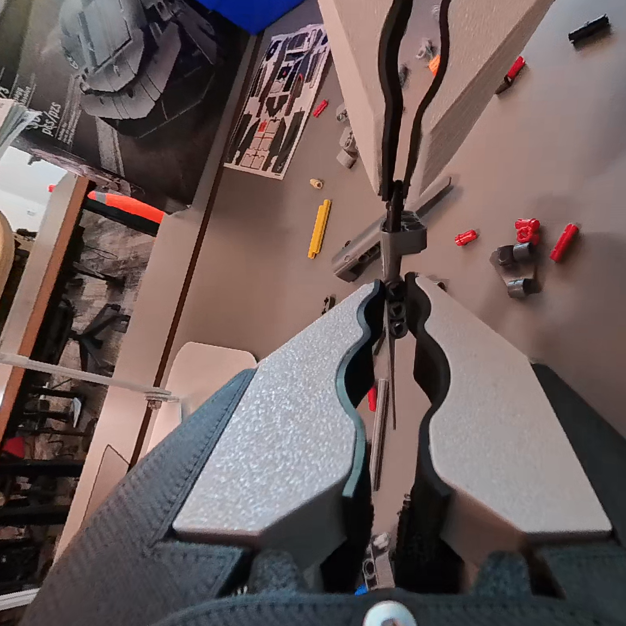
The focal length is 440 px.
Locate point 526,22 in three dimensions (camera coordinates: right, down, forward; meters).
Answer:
(0.051, -0.068, 0.097)

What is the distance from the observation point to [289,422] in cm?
8.3

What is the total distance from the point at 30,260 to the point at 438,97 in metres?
2.26

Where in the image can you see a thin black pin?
(397, 196)

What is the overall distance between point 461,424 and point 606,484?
2.5cm

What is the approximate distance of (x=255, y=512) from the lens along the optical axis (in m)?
0.07

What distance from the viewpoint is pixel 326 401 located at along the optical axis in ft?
0.28

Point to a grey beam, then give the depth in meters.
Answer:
[360,249], 0.253 meters

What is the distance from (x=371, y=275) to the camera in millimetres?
260

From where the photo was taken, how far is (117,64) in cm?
51.5

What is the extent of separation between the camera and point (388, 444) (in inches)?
8.41

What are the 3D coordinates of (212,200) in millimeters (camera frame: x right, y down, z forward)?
(-102, -123, 522)

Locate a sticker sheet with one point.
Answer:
(278, 104)

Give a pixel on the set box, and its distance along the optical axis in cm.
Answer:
(41, 2), 47.9 cm

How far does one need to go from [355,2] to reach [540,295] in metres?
0.12

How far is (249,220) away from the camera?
0.42 m

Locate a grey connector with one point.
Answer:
[404,237]

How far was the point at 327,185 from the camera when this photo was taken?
0.33 metres

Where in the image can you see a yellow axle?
(320, 229)
